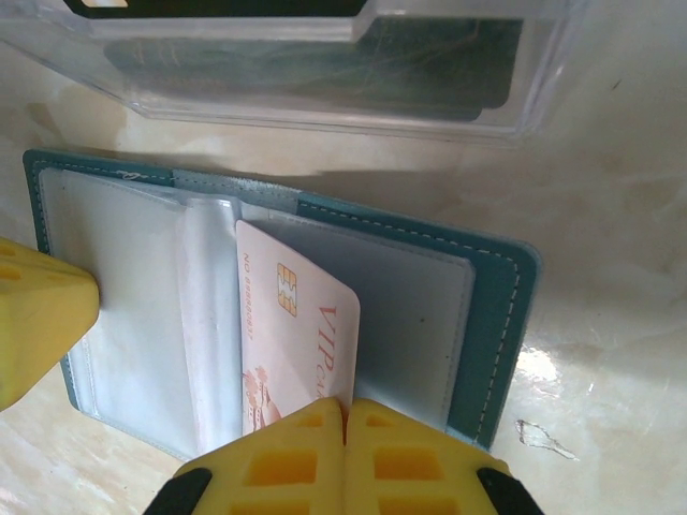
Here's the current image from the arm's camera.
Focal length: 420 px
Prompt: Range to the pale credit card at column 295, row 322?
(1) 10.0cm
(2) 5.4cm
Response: 1

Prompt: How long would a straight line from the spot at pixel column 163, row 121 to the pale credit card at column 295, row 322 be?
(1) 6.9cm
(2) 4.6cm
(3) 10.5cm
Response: 1

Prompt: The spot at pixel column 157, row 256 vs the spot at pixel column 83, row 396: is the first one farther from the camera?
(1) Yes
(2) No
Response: 2

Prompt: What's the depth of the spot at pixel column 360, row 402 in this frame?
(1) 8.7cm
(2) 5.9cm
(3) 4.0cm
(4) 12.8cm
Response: 1

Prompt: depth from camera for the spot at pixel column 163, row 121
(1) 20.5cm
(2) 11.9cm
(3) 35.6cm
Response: 2

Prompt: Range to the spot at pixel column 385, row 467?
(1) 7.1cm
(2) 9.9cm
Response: 1

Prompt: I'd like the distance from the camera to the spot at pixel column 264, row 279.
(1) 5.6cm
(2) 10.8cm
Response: 2

